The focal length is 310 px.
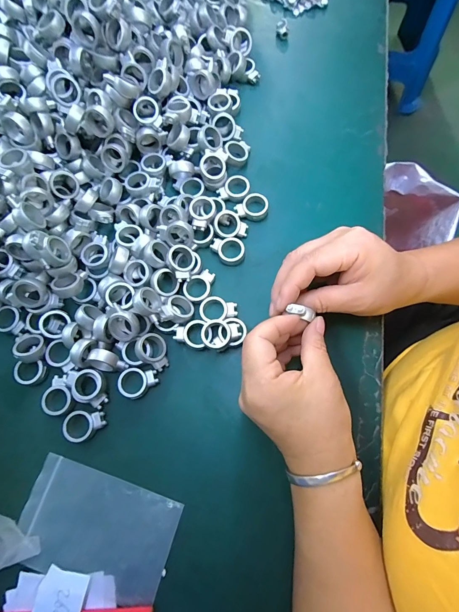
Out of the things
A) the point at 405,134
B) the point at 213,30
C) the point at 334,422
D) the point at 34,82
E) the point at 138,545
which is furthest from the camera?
the point at 405,134

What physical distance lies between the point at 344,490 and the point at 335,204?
26.1 centimetres

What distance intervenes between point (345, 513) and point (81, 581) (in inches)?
8.12

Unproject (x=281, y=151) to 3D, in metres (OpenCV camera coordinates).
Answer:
(0.058, -0.169, 0.349)

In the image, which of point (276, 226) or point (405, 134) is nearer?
point (276, 226)

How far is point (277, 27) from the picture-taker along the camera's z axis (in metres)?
0.392

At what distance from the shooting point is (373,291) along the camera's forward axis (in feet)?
0.758

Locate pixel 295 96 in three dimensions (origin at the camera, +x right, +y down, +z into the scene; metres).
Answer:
(0.076, -0.241, 0.369)

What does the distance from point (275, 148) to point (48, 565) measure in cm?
43.4

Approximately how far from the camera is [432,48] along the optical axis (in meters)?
1.037

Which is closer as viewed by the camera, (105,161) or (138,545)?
(138,545)

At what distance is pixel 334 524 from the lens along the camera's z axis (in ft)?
0.605

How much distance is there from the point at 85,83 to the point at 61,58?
0.036m

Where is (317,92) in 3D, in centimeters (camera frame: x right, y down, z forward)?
(10.3, -24.8, 37.2)

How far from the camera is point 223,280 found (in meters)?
0.304

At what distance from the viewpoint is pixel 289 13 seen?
0.405 m

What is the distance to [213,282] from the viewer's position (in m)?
0.302

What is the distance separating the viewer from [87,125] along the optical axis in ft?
1.047

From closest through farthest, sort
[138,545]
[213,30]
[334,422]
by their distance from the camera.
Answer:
[334,422] < [138,545] < [213,30]

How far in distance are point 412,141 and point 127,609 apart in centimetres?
144.6

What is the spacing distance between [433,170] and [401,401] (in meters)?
1.221

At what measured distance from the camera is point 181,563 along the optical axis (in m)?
0.237
